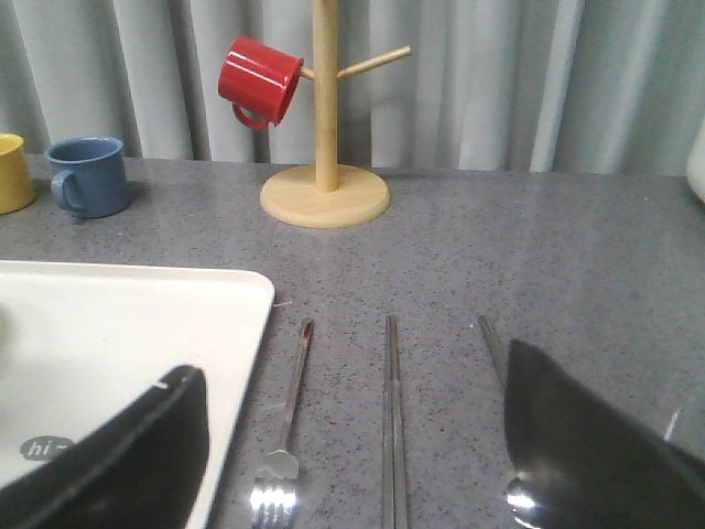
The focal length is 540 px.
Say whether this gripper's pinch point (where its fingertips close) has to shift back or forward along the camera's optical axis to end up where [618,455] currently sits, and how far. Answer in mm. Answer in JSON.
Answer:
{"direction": "back", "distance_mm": 41}

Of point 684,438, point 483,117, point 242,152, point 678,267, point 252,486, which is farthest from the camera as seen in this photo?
point 242,152

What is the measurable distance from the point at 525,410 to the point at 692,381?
0.35m

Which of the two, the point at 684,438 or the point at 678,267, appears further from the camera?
the point at 678,267

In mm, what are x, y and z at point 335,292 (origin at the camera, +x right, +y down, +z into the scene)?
(-12, 36, 472)

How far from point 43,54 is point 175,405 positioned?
0.74 m

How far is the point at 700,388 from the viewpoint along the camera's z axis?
14.99 inches

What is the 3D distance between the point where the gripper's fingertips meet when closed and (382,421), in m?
0.25

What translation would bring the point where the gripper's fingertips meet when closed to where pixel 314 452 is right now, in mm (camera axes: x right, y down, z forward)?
(-24, 90, 216)

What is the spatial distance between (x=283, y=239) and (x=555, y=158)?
0.39 metres

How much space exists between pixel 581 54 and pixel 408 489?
550 mm

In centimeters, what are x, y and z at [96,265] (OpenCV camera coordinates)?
(-22.3, 1.2, 48.3)

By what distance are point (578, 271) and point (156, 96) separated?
54.3 centimetres

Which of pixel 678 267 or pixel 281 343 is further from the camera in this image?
pixel 678 267

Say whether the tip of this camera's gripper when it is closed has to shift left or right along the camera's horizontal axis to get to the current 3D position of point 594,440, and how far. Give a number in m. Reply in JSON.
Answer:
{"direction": "right", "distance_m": 0.033}

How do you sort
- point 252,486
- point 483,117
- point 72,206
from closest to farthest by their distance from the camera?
point 252,486 → point 72,206 → point 483,117

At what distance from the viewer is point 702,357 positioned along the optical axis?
0.41m

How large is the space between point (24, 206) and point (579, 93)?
0.66 metres

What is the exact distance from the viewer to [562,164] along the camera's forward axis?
0.71 meters

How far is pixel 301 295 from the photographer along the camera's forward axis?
1.531 ft

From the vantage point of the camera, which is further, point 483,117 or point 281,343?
point 483,117

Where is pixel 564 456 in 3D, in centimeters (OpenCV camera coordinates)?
(3.6, 3.4, 9.0)

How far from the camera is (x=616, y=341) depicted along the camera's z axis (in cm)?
42.2

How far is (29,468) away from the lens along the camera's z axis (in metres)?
0.32

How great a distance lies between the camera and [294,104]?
0.69 meters

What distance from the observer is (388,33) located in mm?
623

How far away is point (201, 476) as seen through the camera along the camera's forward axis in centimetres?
11.1
